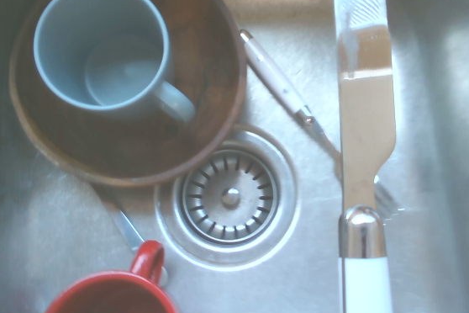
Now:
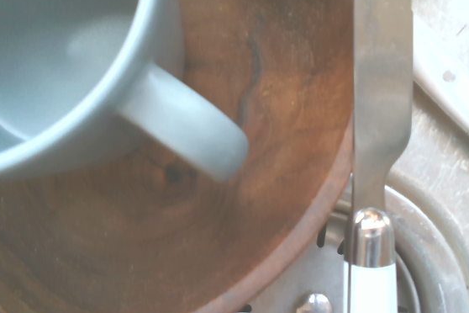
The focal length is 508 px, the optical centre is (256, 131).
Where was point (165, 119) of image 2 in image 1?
[168, 97]
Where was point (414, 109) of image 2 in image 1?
[276, 105]
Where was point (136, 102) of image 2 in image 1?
[160, 92]
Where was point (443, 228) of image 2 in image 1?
[285, 156]
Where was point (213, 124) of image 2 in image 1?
[183, 100]
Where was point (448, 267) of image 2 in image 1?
[286, 173]
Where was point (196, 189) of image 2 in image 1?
[177, 134]
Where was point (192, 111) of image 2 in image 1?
[176, 96]
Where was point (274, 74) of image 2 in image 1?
[213, 87]
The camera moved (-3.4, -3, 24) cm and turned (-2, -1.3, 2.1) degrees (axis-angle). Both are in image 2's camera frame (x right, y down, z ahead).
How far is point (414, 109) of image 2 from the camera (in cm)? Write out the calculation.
In image 1: (276, 105)
Lens distortion: small
With the camera's turn undone = (276, 105) rotated by (2, 1.3, -2.1) degrees = (286, 86)
Disparity in x = 286 - 414 = -128 px
Pixels from centre = 286 - 256 = 30 px
Depth = (focal length * move right - pixels from centre * move ahead) / disparity = (508 * (-3.4) - 30 * 24) / (-128) = (-1727.2 - 720) / (-128) = -2447.2 / (-128) = 19.1 cm
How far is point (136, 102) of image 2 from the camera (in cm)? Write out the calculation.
In image 1: (160, 92)
Lens distortion: small
With the camera's turn undone = (160, 92) rotated by (2, 1.3, -2.1) degrees = (170, 78)
Disparity in x = 170 - 136 = 34 px
Pixels from centre = 170 - 256 = -86 px
Depth = (focal length * move right - pixels from centre * move ahead) / disparity = (508 * (-3.4) - (-86) * 24) / 34 = (-1727.2 - (-2064)) / 34 = 336.8 / 34 = 9.9 cm
